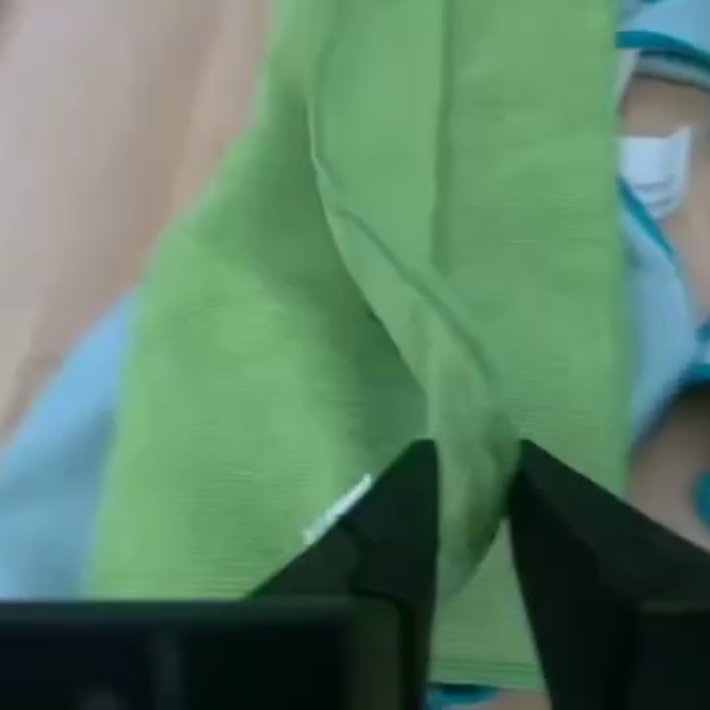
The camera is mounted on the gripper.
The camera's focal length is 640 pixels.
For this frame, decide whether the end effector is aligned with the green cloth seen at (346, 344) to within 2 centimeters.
nope
